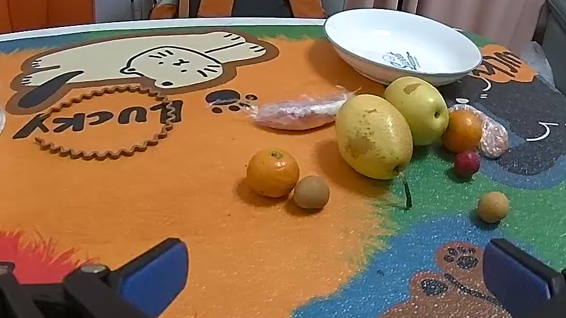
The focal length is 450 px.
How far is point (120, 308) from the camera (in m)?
0.07
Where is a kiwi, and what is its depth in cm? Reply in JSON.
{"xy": [311, 192], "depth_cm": 33.0}
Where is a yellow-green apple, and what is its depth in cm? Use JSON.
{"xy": [416, 102], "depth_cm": 39.0}
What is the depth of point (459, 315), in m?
0.27
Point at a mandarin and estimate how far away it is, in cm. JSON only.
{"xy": [272, 172], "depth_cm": 33.0}
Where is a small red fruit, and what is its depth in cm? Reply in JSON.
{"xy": [467, 162], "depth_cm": 38.6}
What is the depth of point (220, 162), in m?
0.37
